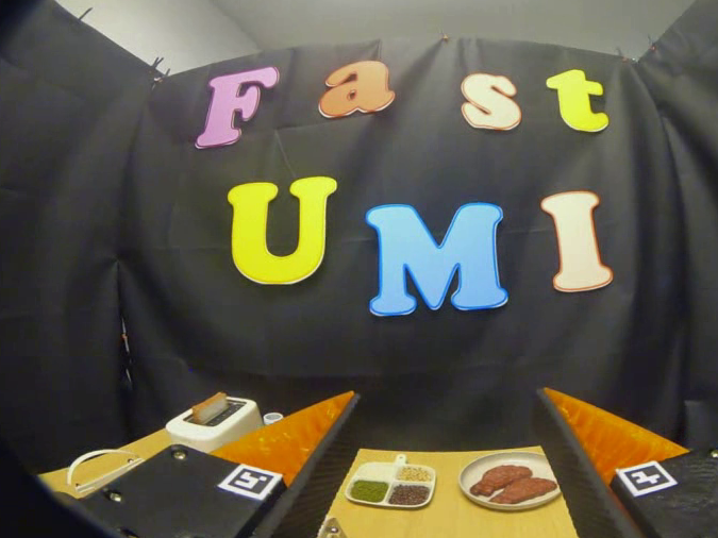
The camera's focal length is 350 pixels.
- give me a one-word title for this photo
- kitchen
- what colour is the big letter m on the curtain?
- light blue
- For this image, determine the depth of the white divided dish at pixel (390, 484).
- 52.8cm
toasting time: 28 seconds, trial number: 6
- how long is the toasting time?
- the toasting time is 28 seconds.
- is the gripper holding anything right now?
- no, the gripper is open and there's nothing between its jaws.
